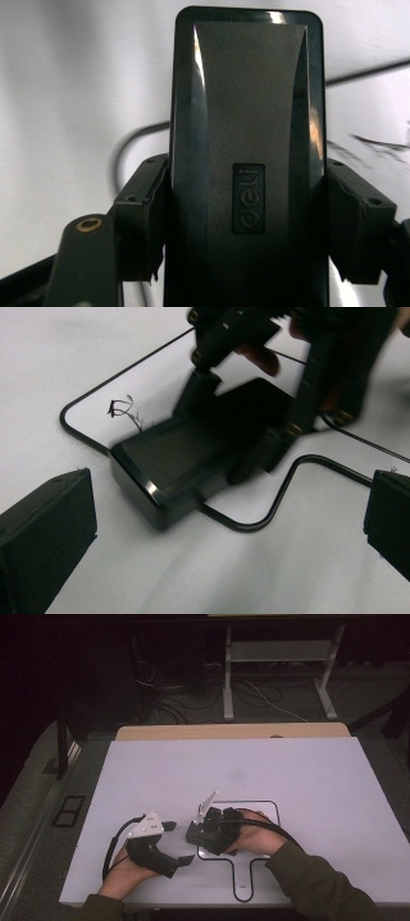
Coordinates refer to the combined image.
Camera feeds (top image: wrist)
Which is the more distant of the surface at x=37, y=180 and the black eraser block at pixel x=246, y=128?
The surface at x=37, y=180.
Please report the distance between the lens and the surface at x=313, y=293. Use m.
0.073 m.
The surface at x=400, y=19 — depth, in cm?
12.8 cm.
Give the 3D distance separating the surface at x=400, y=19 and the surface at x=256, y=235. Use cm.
12.7 cm.
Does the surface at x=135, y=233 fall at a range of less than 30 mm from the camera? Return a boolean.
False
